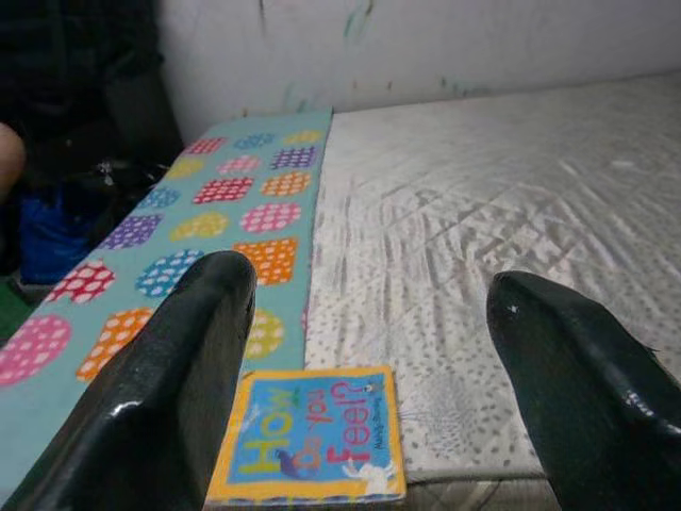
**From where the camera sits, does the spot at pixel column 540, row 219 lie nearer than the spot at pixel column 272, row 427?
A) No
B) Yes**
A

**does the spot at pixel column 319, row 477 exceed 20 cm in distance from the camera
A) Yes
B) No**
A

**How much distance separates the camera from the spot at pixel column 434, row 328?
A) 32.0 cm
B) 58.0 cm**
B

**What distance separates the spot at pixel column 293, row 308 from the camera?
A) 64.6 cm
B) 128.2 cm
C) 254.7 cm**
A

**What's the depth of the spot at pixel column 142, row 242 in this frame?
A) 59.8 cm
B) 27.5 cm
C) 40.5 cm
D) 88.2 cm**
D

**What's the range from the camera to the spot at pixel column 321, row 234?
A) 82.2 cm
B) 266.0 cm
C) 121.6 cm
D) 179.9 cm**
A

